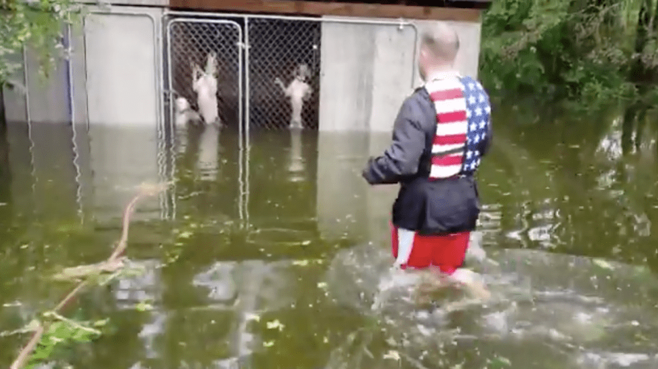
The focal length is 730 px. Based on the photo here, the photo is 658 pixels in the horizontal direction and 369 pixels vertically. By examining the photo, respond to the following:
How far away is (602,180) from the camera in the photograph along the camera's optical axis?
23.8 feet

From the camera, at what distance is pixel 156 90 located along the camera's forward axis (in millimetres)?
9086

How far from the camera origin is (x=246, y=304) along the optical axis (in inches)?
160

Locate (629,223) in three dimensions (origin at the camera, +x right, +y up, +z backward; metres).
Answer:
(2.40, -0.31, -5.86)

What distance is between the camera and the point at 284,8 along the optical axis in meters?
9.14

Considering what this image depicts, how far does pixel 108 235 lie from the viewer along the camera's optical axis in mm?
5105

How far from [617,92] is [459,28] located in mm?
7376

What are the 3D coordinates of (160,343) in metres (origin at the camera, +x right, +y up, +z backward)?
(-0.84, -0.79, -3.64)

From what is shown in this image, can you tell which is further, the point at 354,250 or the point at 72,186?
the point at 72,186

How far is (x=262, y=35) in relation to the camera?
9.91 m

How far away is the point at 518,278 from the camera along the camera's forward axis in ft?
15.0

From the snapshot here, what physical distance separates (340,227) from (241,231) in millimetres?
748

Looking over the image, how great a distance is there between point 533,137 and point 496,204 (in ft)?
13.2

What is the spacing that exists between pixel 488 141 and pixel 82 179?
13.4 feet

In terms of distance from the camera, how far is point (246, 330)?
149 inches

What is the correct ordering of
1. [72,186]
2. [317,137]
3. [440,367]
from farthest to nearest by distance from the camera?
[317,137]
[72,186]
[440,367]

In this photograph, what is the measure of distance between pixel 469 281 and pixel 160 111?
591 centimetres

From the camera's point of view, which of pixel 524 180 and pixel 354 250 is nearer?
pixel 354 250

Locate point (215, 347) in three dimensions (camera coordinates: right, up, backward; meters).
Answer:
(-0.56, -0.80, -3.60)

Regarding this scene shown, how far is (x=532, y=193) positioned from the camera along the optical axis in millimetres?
6695

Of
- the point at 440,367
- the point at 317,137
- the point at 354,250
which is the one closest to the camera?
the point at 440,367

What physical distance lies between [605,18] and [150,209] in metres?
11.4

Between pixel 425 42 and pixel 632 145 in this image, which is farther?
pixel 632 145
